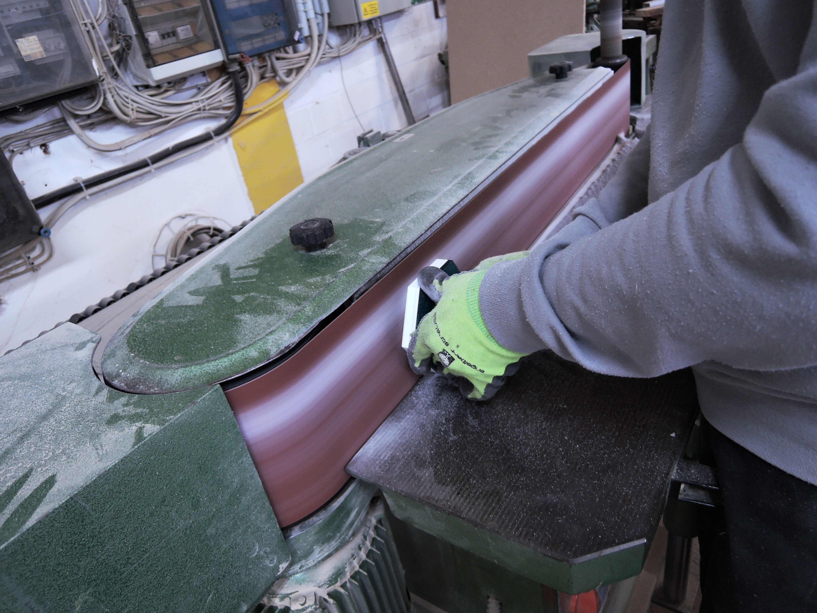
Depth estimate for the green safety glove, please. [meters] 0.704 metres
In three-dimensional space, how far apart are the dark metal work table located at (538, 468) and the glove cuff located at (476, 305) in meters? 0.178 metres
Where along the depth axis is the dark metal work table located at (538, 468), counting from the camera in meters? 0.678 metres
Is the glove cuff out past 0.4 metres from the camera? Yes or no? yes
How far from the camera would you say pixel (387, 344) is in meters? 0.753 metres
